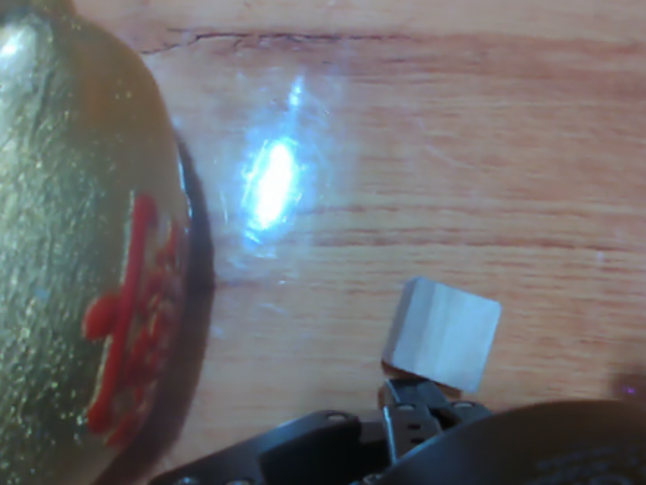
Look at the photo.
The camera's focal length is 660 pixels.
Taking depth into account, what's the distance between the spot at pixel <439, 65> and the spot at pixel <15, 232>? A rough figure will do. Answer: 17 cm
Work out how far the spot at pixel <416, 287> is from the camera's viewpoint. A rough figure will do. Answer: 22 cm
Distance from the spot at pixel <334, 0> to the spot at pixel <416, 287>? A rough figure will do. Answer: 11 cm
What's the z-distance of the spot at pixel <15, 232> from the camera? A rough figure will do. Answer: 13 cm
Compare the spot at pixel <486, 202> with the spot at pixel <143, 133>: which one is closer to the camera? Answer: the spot at pixel <143, 133>
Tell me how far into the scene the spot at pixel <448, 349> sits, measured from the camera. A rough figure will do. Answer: 21 cm
